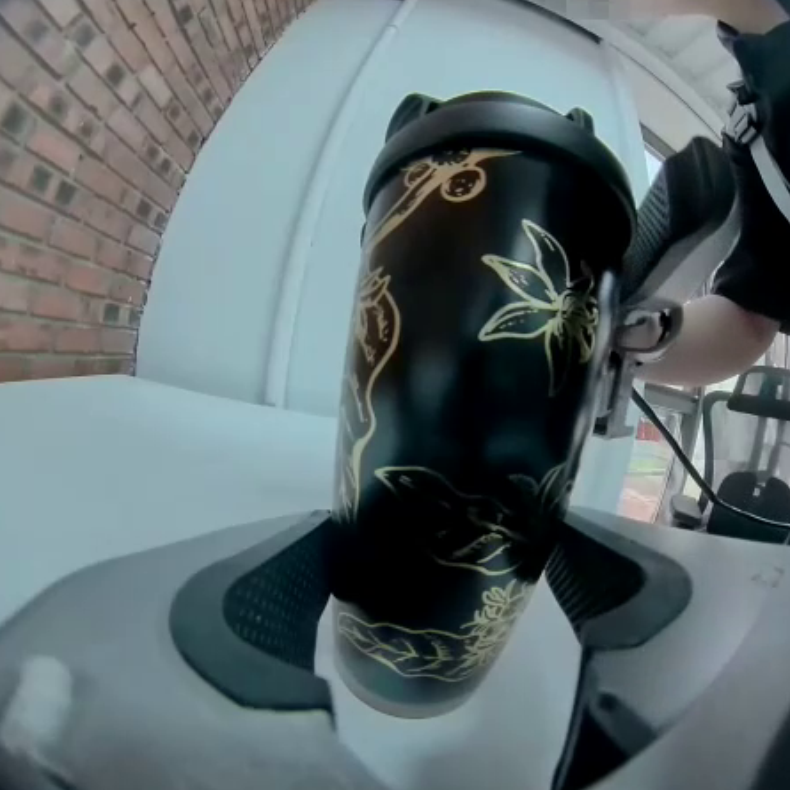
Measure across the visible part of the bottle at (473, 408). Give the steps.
Physical size: about 8.0 cm
Opposite edges: (344, 380), (587, 433)
Size in pixels = sqrt((587 - 344)^2 + (433 - 380)^2) = 249 px
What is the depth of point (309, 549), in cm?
8.4
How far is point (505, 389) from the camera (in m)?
0.068
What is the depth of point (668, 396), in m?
1.078
